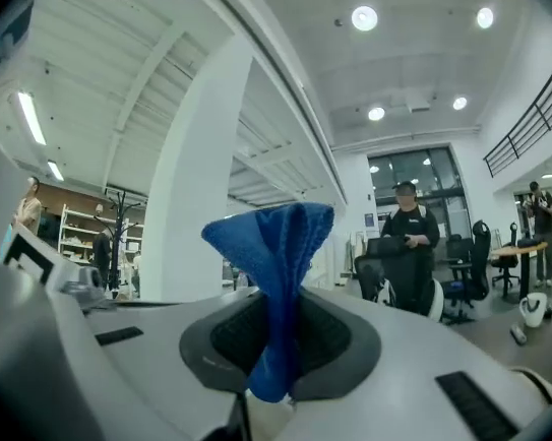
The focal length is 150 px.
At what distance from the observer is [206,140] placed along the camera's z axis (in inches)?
19.18

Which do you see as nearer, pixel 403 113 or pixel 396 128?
pixel 403 113

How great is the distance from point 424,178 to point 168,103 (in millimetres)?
7240

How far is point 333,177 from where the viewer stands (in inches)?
125.49

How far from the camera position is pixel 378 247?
109.0cm

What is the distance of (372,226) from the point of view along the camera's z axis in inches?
185.08

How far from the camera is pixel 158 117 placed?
144.2 centimetres

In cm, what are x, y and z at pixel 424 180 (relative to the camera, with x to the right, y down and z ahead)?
(539.8, -139.6, 408.3)

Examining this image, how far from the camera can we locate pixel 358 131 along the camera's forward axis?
5.04 meters

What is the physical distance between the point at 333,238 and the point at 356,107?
4.94 metres

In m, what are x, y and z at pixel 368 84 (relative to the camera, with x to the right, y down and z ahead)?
(2.922, -4.304, 3.347)

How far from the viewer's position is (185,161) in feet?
1.37

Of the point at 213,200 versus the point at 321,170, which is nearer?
the point at 213,200

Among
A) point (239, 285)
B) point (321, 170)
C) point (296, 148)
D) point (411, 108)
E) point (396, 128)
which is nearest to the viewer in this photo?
point (239, 285)

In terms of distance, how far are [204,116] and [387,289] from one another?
4.321ft

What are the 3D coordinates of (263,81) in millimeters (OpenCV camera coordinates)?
(-111, -1123, 971)

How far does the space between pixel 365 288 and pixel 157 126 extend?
2.99 m

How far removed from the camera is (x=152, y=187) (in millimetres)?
498

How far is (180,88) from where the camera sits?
3.730 ft

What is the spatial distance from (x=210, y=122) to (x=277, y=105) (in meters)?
1.04

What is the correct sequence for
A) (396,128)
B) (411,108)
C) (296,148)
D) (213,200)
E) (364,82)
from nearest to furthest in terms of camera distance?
(213,200), (296,148), (411,108), (364,82), (396,128)

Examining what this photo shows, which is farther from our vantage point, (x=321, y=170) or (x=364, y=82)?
(x=364, y=82)

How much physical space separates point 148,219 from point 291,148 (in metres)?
2.09
